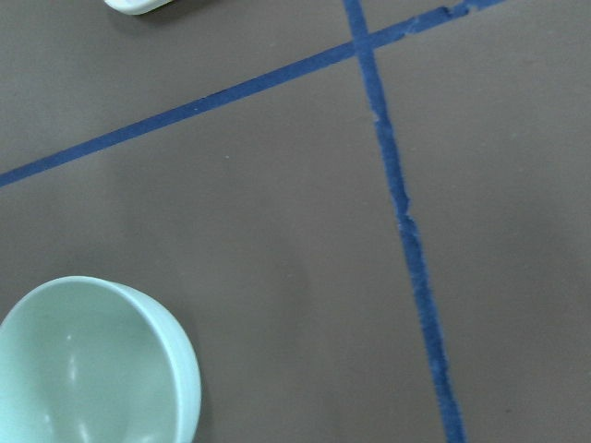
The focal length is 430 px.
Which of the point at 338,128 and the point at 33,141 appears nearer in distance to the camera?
the point at 338,128

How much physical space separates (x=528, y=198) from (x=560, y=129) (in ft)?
0.13

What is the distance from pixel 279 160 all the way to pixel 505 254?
138 mm

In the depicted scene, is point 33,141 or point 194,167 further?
point 33,141

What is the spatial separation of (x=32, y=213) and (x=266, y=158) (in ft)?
0.63

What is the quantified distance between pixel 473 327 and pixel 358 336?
0.06 m

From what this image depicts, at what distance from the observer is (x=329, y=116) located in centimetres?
25.6

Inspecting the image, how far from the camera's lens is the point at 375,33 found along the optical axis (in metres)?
0.25

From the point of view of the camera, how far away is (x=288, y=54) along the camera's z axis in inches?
10.52

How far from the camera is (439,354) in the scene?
0.23 m

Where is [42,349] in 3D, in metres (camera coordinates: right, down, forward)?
(-0.160, 0.082, 0.269)

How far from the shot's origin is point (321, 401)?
244mm

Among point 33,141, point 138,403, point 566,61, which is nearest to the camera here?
point 566,61

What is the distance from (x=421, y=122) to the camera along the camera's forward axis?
23.9 cm

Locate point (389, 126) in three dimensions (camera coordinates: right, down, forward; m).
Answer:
(0.053, -0.053, 0.244)

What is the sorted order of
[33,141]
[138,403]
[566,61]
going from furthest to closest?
[33,141]
[138,403]
[566,61]

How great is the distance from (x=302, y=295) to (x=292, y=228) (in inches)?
1.60

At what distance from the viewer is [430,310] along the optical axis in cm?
23.0

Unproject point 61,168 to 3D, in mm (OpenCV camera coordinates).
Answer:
(-175, -39, 318)

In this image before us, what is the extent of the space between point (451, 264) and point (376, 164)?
69 millimetres

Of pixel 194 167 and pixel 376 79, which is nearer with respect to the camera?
pixel 376 79

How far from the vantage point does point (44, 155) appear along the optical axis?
1.064 ft

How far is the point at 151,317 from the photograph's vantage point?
221mm
